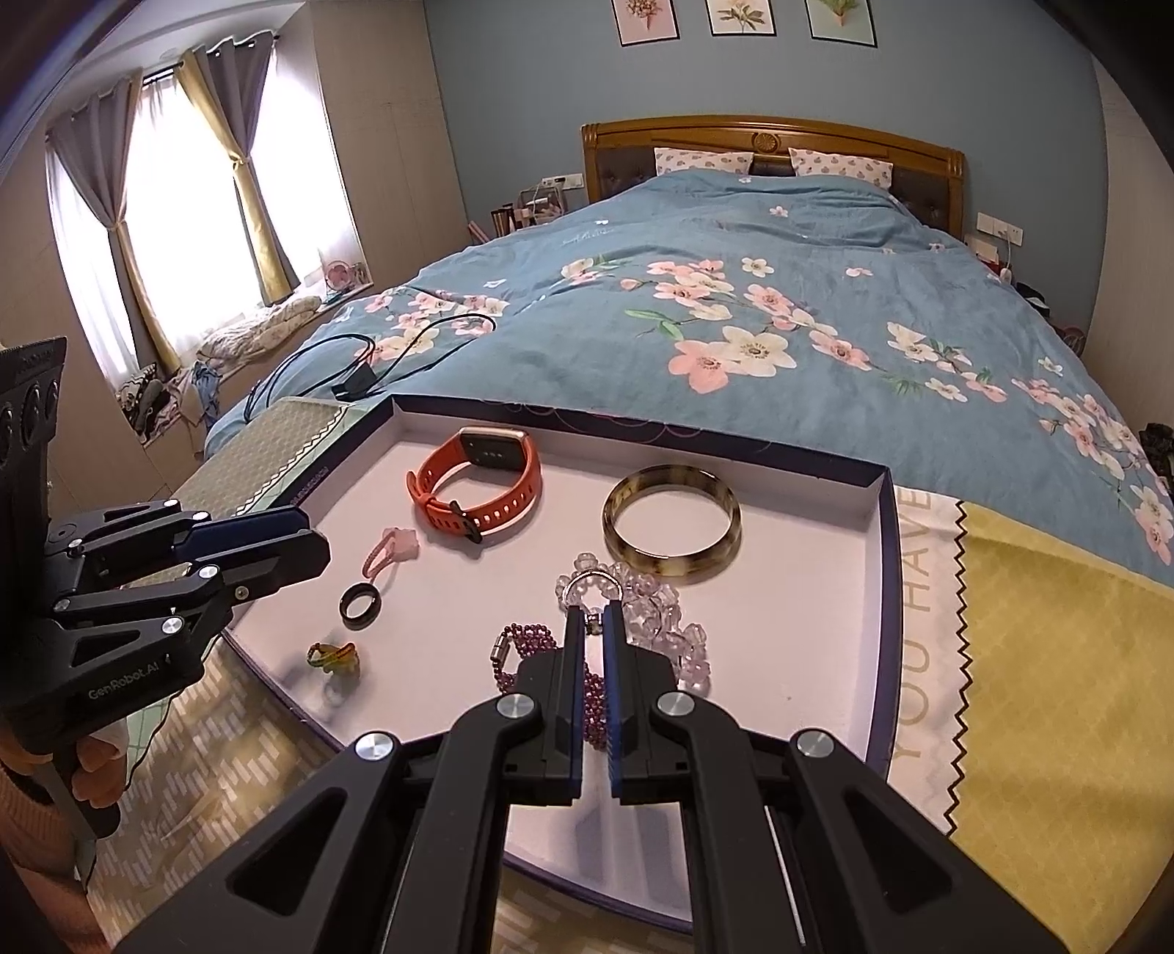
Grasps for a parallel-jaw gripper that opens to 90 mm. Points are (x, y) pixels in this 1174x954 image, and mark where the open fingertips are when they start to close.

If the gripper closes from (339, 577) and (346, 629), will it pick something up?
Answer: No

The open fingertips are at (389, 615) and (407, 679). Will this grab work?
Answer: No

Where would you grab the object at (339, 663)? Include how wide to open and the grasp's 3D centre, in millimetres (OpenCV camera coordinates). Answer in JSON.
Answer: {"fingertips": [[339, 635], [346, 702]], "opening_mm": 35, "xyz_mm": [-105, 68, 163]}

